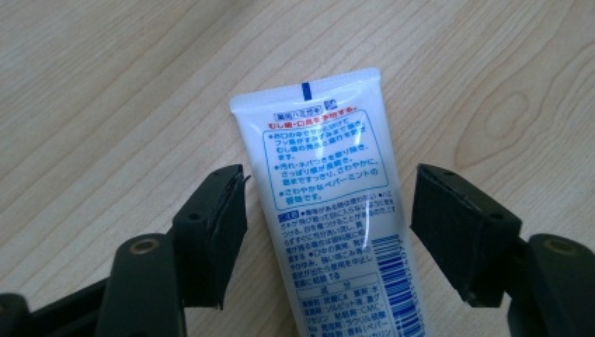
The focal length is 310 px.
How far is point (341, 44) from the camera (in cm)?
13.3
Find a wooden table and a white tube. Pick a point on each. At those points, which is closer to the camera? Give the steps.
Wooden table: at (105, 84), depth ≈ 13.0 cm
White tube: at (330, 211), depth ≈ 10.5 cm
Comparison: 10.5 < 13.0
Answer: white tube
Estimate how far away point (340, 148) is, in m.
0.114
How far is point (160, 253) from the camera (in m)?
0.063
